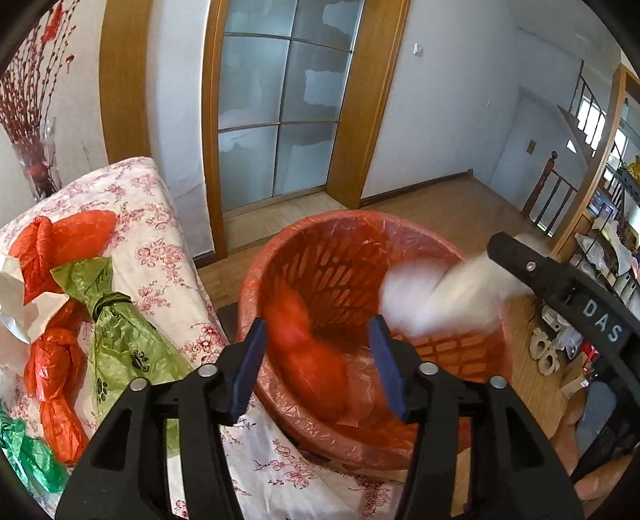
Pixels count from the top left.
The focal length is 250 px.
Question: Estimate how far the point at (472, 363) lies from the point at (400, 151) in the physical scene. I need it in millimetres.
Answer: 1762 millimetres

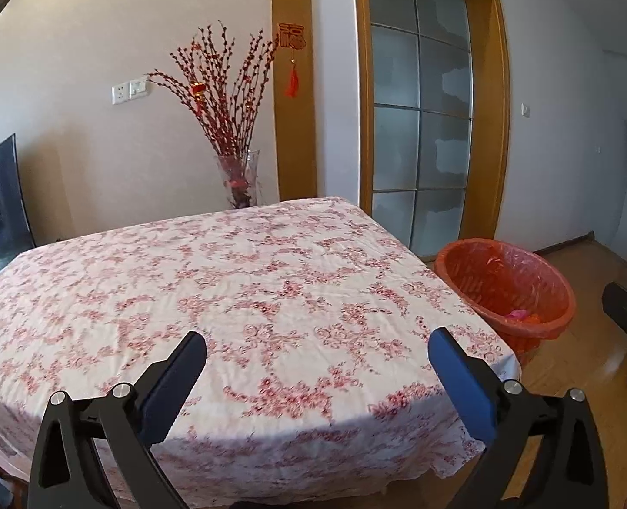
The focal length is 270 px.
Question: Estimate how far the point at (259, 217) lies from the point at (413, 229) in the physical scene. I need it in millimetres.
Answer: 1380 millimetres

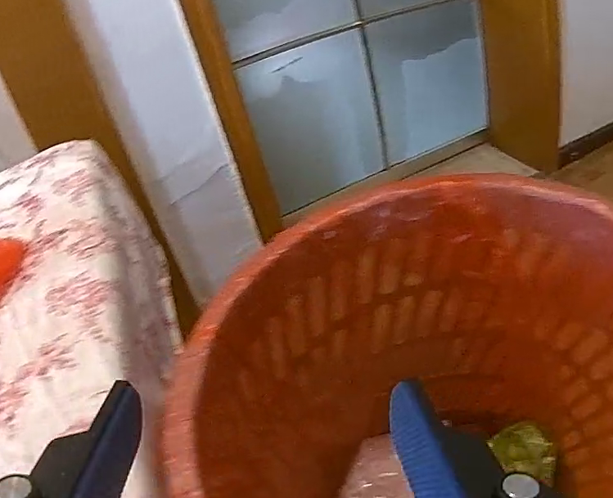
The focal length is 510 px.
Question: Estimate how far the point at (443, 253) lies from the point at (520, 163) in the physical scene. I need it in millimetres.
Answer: 1489 millimetres

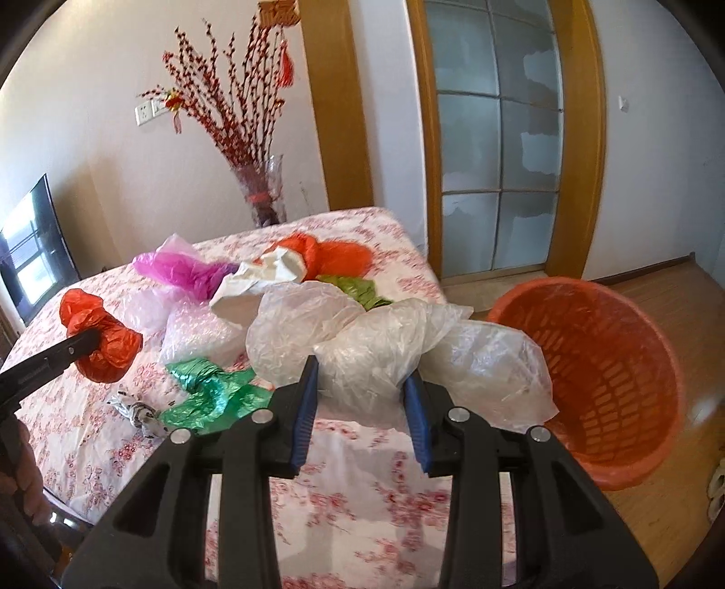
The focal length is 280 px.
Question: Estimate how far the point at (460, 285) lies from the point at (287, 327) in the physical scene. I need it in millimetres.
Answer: 1592 millimetres

